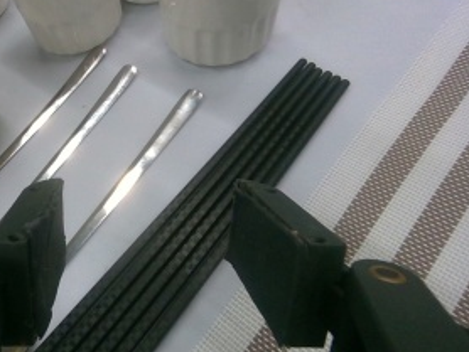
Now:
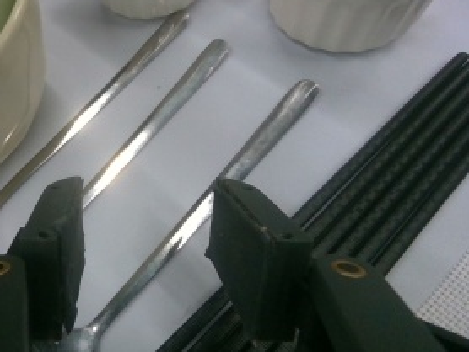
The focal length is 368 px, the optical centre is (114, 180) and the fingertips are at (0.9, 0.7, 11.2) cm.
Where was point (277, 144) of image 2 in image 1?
[173, 139]
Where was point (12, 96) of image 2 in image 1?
out of view
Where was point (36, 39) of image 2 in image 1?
out of view
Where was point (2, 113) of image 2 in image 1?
out of view
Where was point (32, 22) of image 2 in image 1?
out of view
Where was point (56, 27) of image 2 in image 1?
[1, 68]
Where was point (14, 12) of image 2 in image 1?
out of view
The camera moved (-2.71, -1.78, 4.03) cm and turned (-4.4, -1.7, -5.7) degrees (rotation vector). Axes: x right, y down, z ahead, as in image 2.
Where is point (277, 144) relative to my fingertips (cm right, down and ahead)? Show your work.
Same point in image 1: (173, 139)
Lens distortion: small
With the camera's turn undone = (173, 139) rotated by (4.4, 1.7, 5.7) degrees = (190, 117)
Disparity in x = 190 - 277 = -87 px
Pixels from centre = 190 - 114 = 76 px
Depth = (focal length · move right - pixels from centre · move ahead) / disparity = (368 · (-2.71) - 76 · 4.03) / (-87) = (-997.28 - 306.28) / (-87) = -1303.56 / (-87) = 15.0 cm
Right of the camera = (x - centre x) · depth / focal length = (277 - 114) · 15.0 / 368 = 6.6 cm
Down from the camera = (y - centre y) · depth / focal length = (144 - 180) · 15.0 / 368 = -1.5 cm
Offset = (right, down, depth) - fingertips = (6.6, -1.5, 15.0) - (0.9, 0.7, 11.2) = (5.7, -2.2, 3.8) cm
Would the fingertips close on that exact spot? no
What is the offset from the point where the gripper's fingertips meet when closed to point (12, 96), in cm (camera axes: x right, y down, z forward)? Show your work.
Same point in image 1: out of view, so can't triangulate
Depth ≈ 12.7 cm
Right of the camera = (x - centre x) · depth / focal length = (12 - 114) · 12.7 / 368 = -3.5 cm
Down from the camera = (y - centre y) · depth / focal length = (96 - 180) · 12.7 / 368 = -2.9 cm
Offset = (right, down, depth) - fingertips = (-3.5, -2.9, 12.7) - (0.9, 0.7, 11.2) = (-4.4, -3.6, 1.5) cm
Would the fingertips close on that exact spot? no
